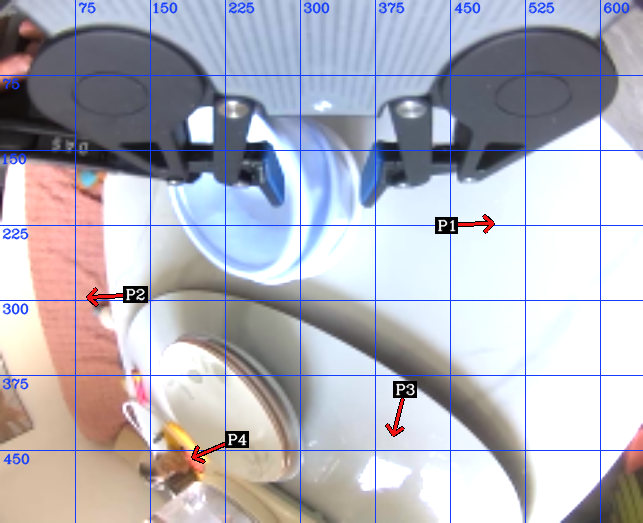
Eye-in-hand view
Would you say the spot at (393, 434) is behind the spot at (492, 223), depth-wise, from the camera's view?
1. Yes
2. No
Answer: 1
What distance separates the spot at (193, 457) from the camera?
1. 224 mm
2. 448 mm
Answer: 2
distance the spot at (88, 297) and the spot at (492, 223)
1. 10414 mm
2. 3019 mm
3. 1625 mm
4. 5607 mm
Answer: 3
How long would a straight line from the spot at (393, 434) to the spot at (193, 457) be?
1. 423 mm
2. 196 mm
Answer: 1
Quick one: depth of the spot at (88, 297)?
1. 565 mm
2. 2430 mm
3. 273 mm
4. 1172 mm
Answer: 4
